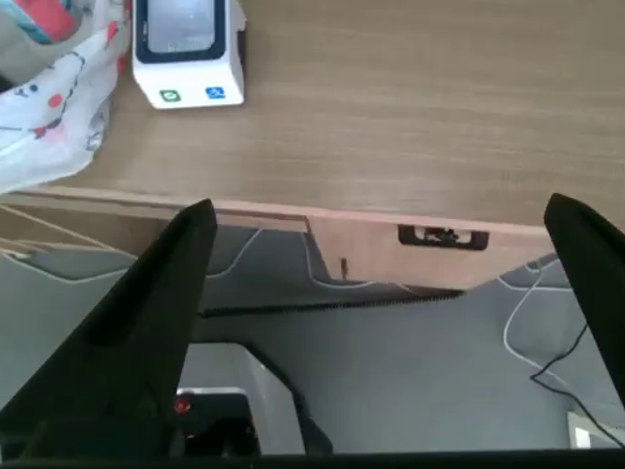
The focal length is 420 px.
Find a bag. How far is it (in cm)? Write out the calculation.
Location: (17, 141)
Opposite edges: (19, 86), (74, 173)
Size in the image = √((74 - 19)² + (173 - 86)²) = 103 px
Actual size ≈ 9.0 cm
Depth = focal length · actual size / size in the image = 420 · 9.0 / 103 = 36.7 cm
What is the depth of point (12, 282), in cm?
110.8
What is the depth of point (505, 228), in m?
0.418
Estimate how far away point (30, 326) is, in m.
1.079
